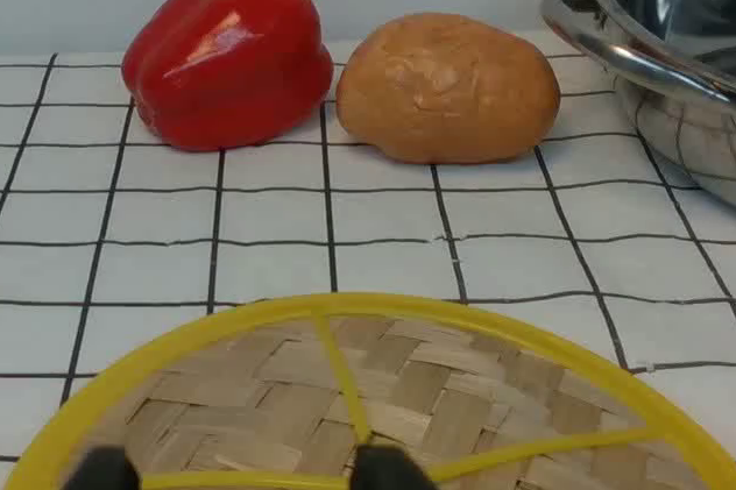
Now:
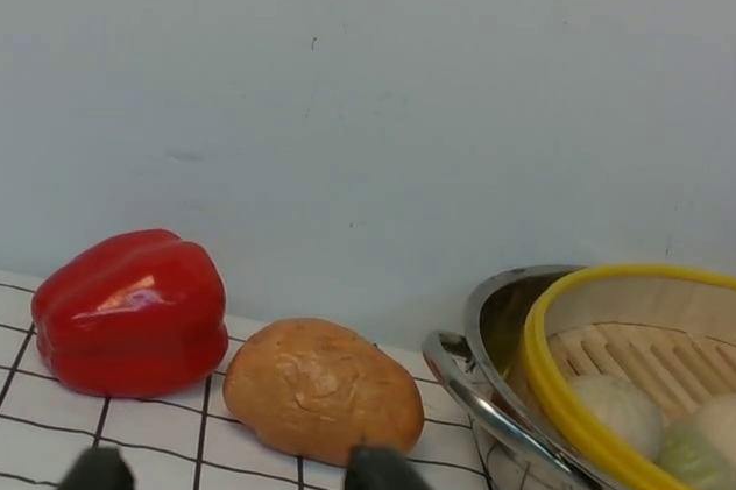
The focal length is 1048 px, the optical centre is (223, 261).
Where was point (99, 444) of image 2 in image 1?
[222, 195]
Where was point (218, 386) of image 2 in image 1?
[332, 114]
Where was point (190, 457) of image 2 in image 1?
[318, 189]
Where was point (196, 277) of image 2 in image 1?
[281, 1]
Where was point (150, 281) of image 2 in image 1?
[235, 17]
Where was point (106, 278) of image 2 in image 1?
[188, 26]
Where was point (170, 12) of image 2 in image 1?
out of view
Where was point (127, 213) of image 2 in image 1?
out of view
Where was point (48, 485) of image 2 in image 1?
[179, 244]
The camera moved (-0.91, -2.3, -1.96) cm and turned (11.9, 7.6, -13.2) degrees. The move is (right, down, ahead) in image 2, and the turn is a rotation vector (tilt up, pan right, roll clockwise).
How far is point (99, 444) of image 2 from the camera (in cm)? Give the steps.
Match in image 1: (222, 195)
Lens distortion: small
Without the rotation = (222, 195) rotated by (-11.9, -7.6, 13.2) degrees = (72, 398)
Shift in y = 398 - 444 = -46 px
Pixels from centre = 398 - 261 = 137 px
Depth = (focal length * move down - pixels from centre * move ahead) / shift = (1048 * (-2.3) - 137 * (-1.96)) / (-46) = (-2410.4 - (-268.52)) / (-46) = -2141.88 / (-46) = 46.6 cm
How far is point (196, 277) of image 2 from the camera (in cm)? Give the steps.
Match in image 1: (281, 1)
Lens distortion: small
Without the rotation = (281, 1) rotated by (-11.9, -7.6, 13.2) degrees = (174, 226)
Shift in y = 226 - 277 = -51 px
Pixels from centre = 226 - 261 = -35 px
Depth = (focal length * move down - pixels from centre * move ahead) / shift = (1048 * (-2.3) - (-35) * (-1.96)) / (-51) = (-2410.4 - 68.6) / (-51) = -2479 / (-51) = 48.6 cm
